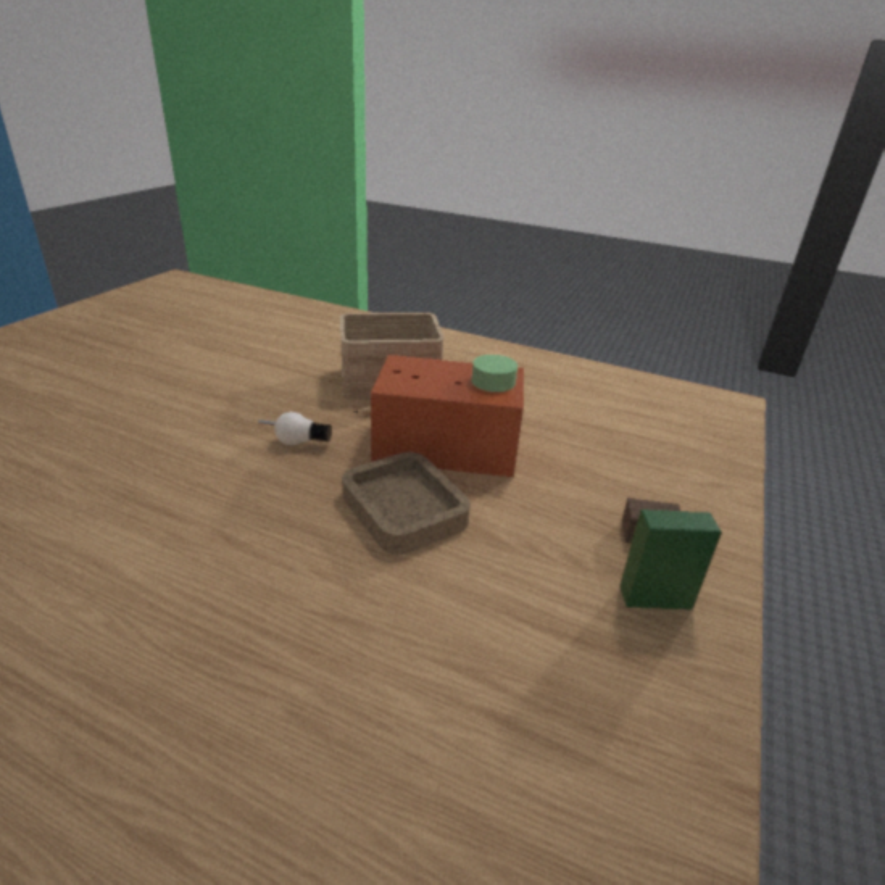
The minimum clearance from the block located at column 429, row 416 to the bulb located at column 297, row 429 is 4.1 cm.
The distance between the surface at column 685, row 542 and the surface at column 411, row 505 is 20.1 cm.
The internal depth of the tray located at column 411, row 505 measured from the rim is 1.1 cm.
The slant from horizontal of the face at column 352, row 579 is 0°.
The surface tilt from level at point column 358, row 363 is 90°.
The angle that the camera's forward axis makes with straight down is 58°.
